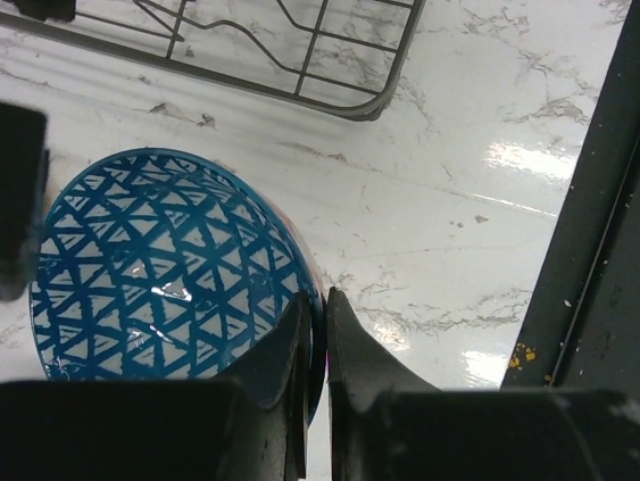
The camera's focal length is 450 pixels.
Query: Which lies at the greater depth: the surface at (551, 347) or the surface at (74, 232)? Answer in JSON.
Result: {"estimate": "surface at (551, 347)"}
Query: i need the depth for the surface at (513, 165)
(Unit: inches) Answer in JSON.
Result: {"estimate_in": 11.9}
Query: Taking 35 inches as the threshold, is the surface at (225, 127) beyond it from the camera? Answer in JSON.
Result: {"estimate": false}
Query: Depth of the surface at (269, 227) from the viewer? (Unit: inches) Answer in JSON.
Result: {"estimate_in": 6.7}
Query: Estimate the distance from the camera to the surface at (523, 229). (Unit: inches) Answer in JSON.
Result: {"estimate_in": 11.8}
Query: Camera-to-surface at (420, 288) range? (Unit: inches) Answer in JSON.
Result: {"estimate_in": 12.5}
